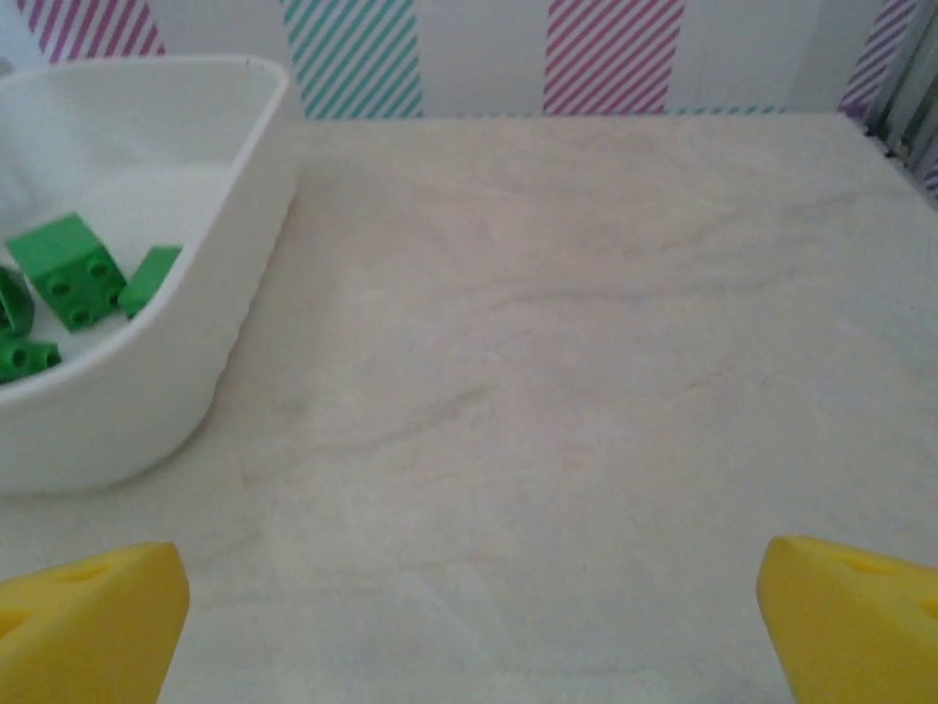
Which half of the picture would contain the white bin at pixel (167, 150), left or right, after a flip that keeps the left and right edges where they are?
Left
Suppose the image is cut in two down the middle and only the right piece is saved. Is the green brick at pixel (60, 255) in the saved piece?
No
